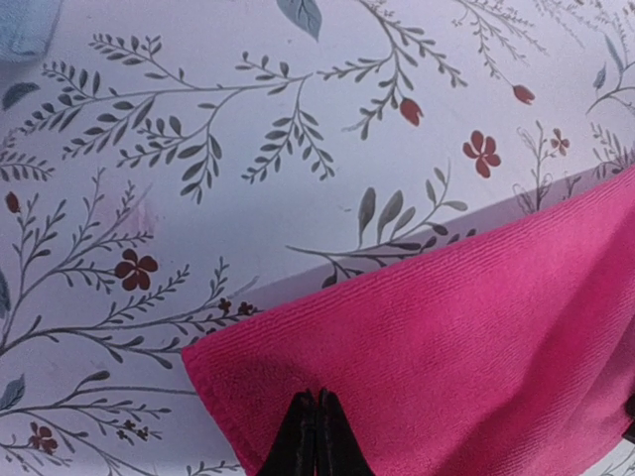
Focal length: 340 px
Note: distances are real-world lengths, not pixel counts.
[INFO] straight-line distance pixel column 98, row 65 to pixel column 194, row 236: 80 millimetres
[INFO] pixel column 306, row 200 depth: 105 millimetres
[INFO] estimated 3D distance, pixel column 306, row 200 to pixel column 125, row 368: 83 millimetres
[INFO] pixel column 125, row 368 z-depth: 96 millimetres
[INFO] estimated depth of pixel column 268, row 119: 106 millimetres
[INFO] sensor-to-pixel column 193, row 440 distance: 97 millimetres
